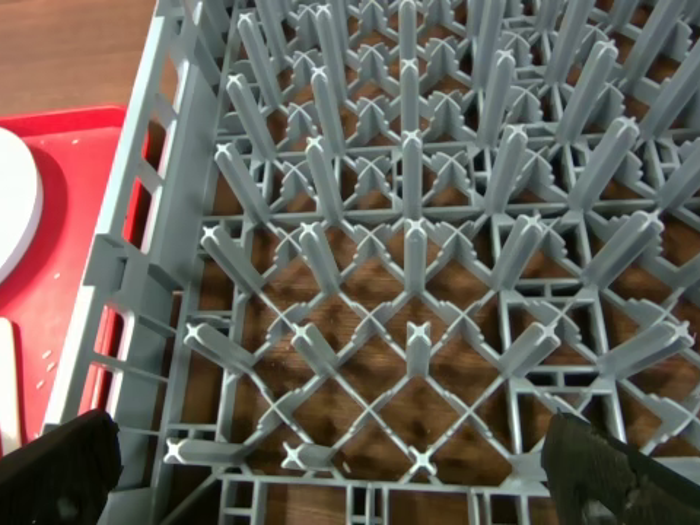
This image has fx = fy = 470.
1. Relative to the camera, is pixel (72, 353) farther off than the dishwasher rack at (451, 220)? Yes or no?
No.
2. Relative to the camera, is pixel (158, 178) farther off than pixel (96, 172)? Yes or no?
No.
3. Relative to the camera, is pixel (131, 185) farther off than pixel (0, 417)? Yes or no?
No.
4. i need the depth for pixel (499, 406)
In centimeters, please.
27.5 centimeters.
5. For this image, determine the depth of pixel (674, 92). In centimeters, please.
28.7 centimeters.
6. Tell me the distance between pixel (96, 172) and the dishwasher rack at (451, 220). In centimeters, please.
29.1 centimeters.
7. How far is pixel (499, 406) away from pixel (158, 178)? In centimeters, please.
24.6 centimeters.
